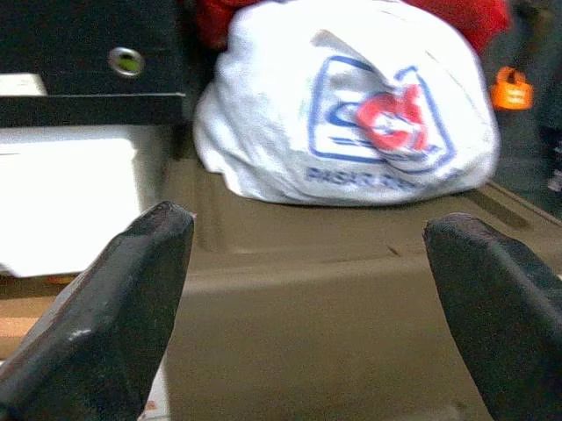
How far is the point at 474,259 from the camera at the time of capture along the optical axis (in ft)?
0.251

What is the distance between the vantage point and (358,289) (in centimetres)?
28.9

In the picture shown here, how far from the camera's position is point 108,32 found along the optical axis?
0.324 meters

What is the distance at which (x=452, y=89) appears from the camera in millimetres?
388

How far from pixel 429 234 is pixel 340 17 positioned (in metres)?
0.313

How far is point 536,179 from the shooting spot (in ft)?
2.908

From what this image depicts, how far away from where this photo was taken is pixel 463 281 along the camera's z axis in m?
0.082

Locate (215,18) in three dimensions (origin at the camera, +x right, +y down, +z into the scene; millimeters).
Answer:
(-81, -235, 442)

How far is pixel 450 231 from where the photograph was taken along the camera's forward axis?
0.088 m

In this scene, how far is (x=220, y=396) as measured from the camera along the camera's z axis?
279 millimetres

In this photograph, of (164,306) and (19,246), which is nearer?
(164,306)

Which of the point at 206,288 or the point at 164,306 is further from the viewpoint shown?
the point at 206,288

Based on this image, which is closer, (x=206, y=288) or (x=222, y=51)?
(x=206, y=288)

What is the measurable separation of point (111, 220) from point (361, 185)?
0.941ft

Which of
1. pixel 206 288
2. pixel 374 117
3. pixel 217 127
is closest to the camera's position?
pixel 206 288

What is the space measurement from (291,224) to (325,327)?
10.6cm

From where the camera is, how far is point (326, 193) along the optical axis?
0.374 m

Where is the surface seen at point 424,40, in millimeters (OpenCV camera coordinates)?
(154, -180, 382)

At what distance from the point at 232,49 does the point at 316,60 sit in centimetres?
13.5

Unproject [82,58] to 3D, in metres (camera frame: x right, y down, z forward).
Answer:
(-0.184, -0.140, 0.332)

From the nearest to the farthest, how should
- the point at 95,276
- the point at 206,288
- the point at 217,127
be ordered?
the point at 95,276 → the point at 206,288 → the point at 217,127

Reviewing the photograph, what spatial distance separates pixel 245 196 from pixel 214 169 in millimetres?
66

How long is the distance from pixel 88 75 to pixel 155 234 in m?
0.336
